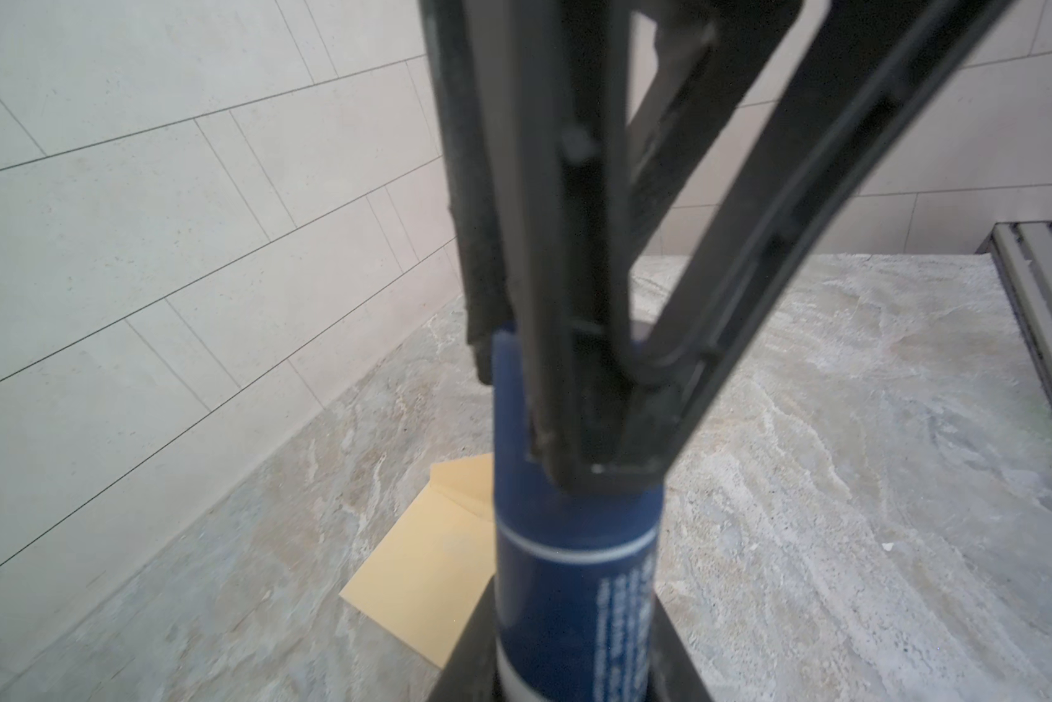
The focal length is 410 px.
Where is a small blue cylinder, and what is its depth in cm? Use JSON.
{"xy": [566, 666], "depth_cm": 6.1}
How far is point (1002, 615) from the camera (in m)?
0.23
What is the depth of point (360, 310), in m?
0.62
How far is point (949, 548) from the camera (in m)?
0.26
